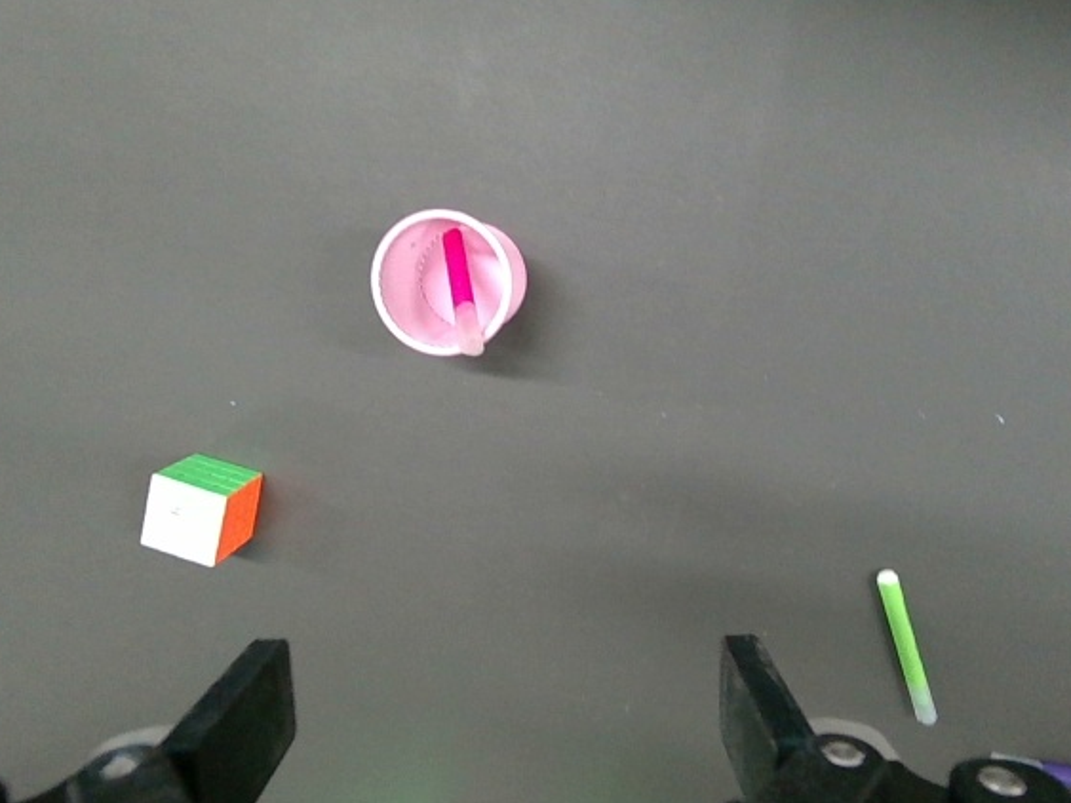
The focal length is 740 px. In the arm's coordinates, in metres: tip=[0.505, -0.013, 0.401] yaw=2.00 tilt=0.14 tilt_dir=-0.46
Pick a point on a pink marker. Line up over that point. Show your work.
Pink marker: at (455, 246)
Going straight down, the gripper lands at: (598, 397)
Offset right in the picture ≈ -0.092 m
Offset up in the picture ≈ 0.112 m
Picture right, in the arm's axes = (cos(yaw), sin(yaw)) = (cos(2.00), sin(2.00)) = (-0.416, 0.909)
Picture up, in the arm's axes = (-sin(yaw), cos(yaw)) = (-0.909, -0.416)
Move = offset right × picture right + offset up × picture up = -0.092 × (-0.416, 0.909) + 0.112 × (-0.909, -0.416) = (-0.064, -0.130) m
New position = tip + move = (0.505, -0.013) + (-0.064, -0.130) = (0.441, -0.143) m
Distance to move = √((-0.064)² + (-0.130)²) = 0.145 m
Lined up already (within 0.02 m)? 0.145 ≥ 0.02, so no
